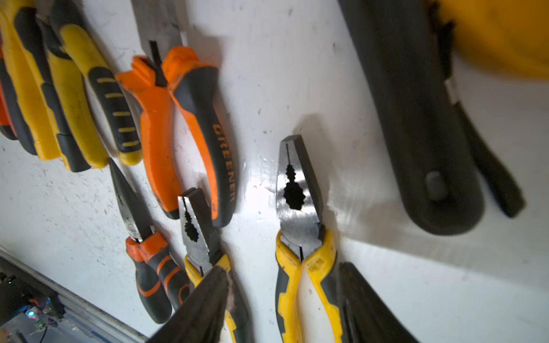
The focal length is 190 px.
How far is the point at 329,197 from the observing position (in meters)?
0.105

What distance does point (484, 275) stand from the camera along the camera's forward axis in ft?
0.305

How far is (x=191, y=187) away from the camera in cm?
13.9

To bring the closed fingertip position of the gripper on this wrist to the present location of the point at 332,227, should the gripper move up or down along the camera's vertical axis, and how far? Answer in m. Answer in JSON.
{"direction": "up", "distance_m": 0.019}

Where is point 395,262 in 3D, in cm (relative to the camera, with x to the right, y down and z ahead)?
(6.4, 4.8, 10.5)

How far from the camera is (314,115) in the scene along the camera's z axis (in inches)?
3.63

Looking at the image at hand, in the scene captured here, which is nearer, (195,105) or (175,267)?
(195,105)

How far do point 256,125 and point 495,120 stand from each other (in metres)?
0.099

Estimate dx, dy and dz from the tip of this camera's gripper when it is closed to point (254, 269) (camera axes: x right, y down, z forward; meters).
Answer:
(-0.019, 0.021, 0.050)

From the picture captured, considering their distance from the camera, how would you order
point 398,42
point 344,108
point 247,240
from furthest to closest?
point 247,240
point 344,108
point 398,42

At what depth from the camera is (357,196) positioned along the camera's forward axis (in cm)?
10.0

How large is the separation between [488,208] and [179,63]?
0.151 metres

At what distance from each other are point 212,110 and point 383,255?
0.117m

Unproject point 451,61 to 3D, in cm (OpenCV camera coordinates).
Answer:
(5.9, -3.4, 6.5)

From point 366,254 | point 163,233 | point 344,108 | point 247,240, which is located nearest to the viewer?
point 344,108

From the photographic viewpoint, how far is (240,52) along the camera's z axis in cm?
9.4

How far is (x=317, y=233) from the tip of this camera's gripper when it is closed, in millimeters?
28

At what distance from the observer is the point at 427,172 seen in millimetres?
77

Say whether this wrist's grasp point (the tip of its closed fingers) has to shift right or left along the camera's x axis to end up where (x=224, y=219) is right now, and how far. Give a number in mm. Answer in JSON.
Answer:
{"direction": "left", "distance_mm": 34}

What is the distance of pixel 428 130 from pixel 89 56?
184mm

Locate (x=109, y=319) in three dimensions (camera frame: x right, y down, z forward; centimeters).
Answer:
(-24.7, 20.7, 28.0)

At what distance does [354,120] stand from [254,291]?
0.467 ft

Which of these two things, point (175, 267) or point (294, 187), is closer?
point (294, 187)

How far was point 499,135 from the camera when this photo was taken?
0.242 ft

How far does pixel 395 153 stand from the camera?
0.077 metres

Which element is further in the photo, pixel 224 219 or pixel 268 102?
pixel 224 219

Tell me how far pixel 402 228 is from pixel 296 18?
0.105 m
